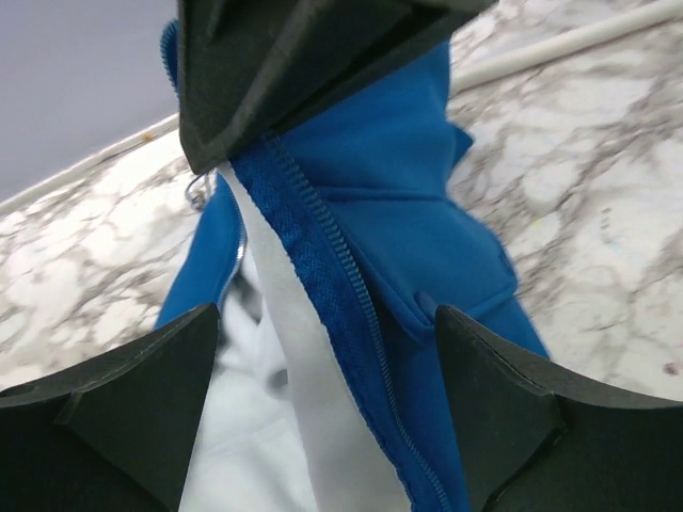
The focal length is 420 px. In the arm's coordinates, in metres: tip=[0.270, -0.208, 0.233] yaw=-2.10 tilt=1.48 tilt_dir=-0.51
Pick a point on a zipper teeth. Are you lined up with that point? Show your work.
Zipper teeth: at (314, 203)
Spot straight below the gripper: (326, 314)
Offset right in the picture ≈ 0.005 m (measured parallel to the ground, though from here the point appears left of the landing spot)
Offset up in the picture ≈ 0.012 m
Picture right, in the arm's axes = (cos(yaw), sin(yaw)) = (cos(-2.10), sin(-2.10)) = (-0.505, -0.863)
Picture up, in the arm's axes = (-sin(yaw), cos(yaw)) = (0.863, -0.505)
Move = offset right * picture right + offset up * picture up = 0.005 * (-0.505, -0.863) + 0.012 * (0.863, -0.505) = (0.008, -0.010) m
Target = tip + move = (0.270, -0.208) + (0.008, -0.010) = (0.278, -0.218) m
Length of the move = sqrt(0.008^2 + (-0.010)^2) = 0.013 m
Lined up (within 0.02 m)? 0.013 < 0.02, so yes
